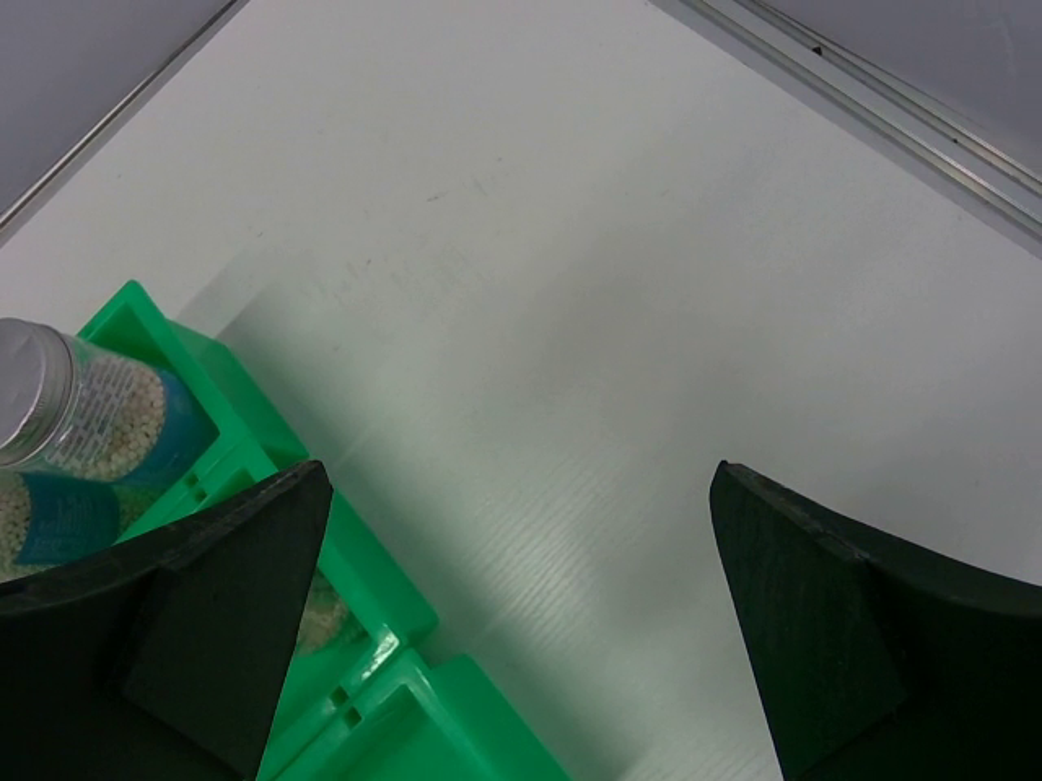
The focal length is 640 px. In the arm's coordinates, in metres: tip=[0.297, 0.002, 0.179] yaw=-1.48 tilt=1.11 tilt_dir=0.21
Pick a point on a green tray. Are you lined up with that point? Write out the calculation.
Green tray: at (381, 698)
Going straight down, the gripper lands at: (609, 513)
Error right in the image ≈ -0.082 m
Error up in the image ≈ -0.073 m
Image right, in the arm's axes = (cos(yaw), sin(yaw)) = (cos(-1.48), sin(-1.48)) = (0.091, -0.996)
Image up, in the arm's axes = (-sin(yaw), cos(yaw)) = (0.996, 0.091)
Move = error right · image right + error up · image up = -0.082 · (0.091, -0.996) + (-0.073) · (0.996, 0.091) = (-0.080, 0.075) m
Goal = tip + move = (0.297, 0.002) + (-0.080, 0.075) = (0.217, 0.077) m
Distance to move = √((-0.080)² + 0.075²) = 0.110 m
Lined up (within 0.02 m)? 0.110 ≥ 0.02, so no
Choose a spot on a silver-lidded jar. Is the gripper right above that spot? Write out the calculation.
Silver-lidded jar: at (88, 414)
Going straight down, the gripper lands at: (609, 513)
Error right in the image ≈ -0.191 m
Error up in the image ≈ 0.037 m
Image right, in the arm's axes = (cos(yaw), sin(yaw)) = (cos(-1.48), sin(-1.48)) = (0.091, -0.996)
Image up, in the arm's axes = (-sin(yaw), cos(yaw)) = (0.996, 0.091)
Move = error right · image right + error up · image up = -0.191 · (0.091, -0.996) + 0.037 · (0.996, 0.091) = (0.019, 0.194) m
Goal = tip + move = (0.297, 0.002) + (0.019, 0.194) = (0.316, 0.196) m
Distance to move = √(0.019² + 0.194²) = 0.195 m
Lined up (within 0.02 m)? 0.195 ≥ 0.02, so no
